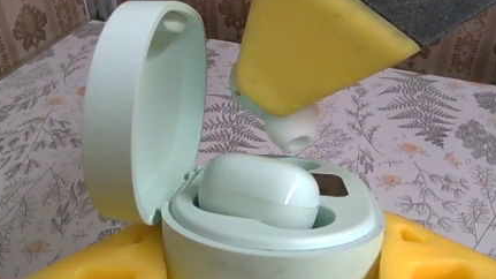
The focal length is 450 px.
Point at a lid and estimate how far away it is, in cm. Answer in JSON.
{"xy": [165, 59], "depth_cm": 9.7}
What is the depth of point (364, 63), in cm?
8.9
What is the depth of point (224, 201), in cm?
7.3
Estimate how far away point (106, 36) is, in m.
0.066
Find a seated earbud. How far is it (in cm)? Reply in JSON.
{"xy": [271, 191], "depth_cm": 7.1}
